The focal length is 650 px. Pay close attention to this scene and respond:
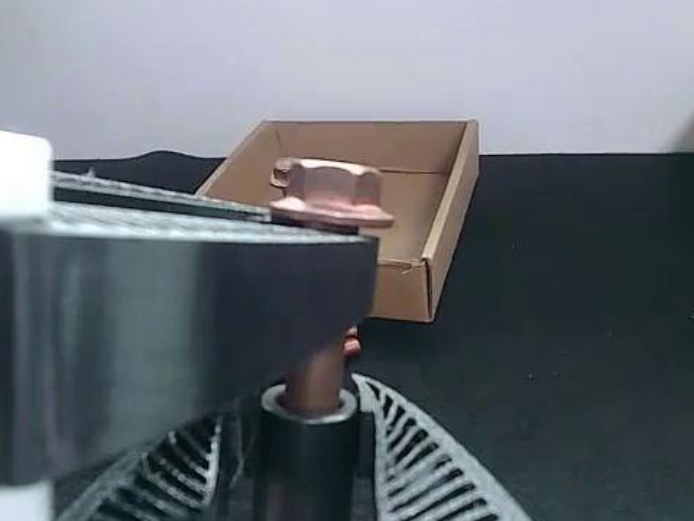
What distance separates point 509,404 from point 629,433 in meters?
0.05

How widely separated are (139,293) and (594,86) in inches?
17.09

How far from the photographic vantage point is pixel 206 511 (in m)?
0.09

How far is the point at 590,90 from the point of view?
17.37 inches

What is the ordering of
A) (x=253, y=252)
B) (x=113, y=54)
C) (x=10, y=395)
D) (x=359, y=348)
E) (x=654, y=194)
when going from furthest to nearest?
(x=113, y=54)
(x=654, y=194)
(x=359, y=348)
(x=253, y=252)
(x=10, y=395)

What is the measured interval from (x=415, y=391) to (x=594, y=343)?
89 mm

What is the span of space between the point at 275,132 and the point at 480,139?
150mm

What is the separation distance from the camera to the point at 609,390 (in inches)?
11.23

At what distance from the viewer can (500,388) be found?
0.961 ft

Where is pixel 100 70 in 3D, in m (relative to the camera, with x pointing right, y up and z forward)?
(-0.196, 0.151, 0.527)

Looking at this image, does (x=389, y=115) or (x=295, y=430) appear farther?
(x=389, y=115)

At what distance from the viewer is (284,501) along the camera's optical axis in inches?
4.65

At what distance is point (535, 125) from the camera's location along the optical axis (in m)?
0.46

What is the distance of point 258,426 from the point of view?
12.0cm

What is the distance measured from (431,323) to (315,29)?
24.1 cm

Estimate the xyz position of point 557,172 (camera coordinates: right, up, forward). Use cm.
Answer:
(14.2, 5.9, 44.7)

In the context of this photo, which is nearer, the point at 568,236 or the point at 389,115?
the point at 568,236

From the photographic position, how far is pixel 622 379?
0.946ft

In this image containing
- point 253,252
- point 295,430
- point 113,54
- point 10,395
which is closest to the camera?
point 10,395

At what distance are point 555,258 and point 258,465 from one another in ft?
0.93

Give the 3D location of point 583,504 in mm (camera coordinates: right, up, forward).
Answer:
(88, -91, 241)

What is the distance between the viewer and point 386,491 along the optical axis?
9.9 centimetres

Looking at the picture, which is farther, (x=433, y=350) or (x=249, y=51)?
(x=249, y=51)
